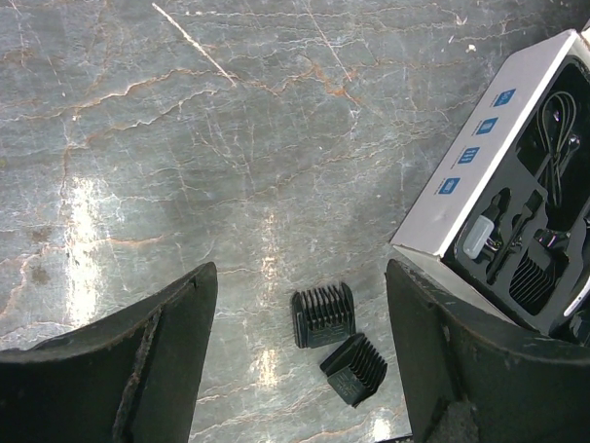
Input: depth of pixel (425,37)
Output: Approx. 309 mm
Input: Can you tell how far pixel (360,393) is from the camera?
Output: Approx. 308 mm
Input: Check which of pixel (298,222) and pixel (432,389) is farther from the camera.
Output: Pixel (298,222)
Input: Guess how far pixel (220,187) is from the lens.
Output: Approx. 268 mm
Input: Is pixel (105,191) or pixel (269,319) the nearer one?
Output: Pixel (105,191)
Input: How far do you reckon pixel (298,222) is from pixel (425,37)?
Output: Approx. 185 mm
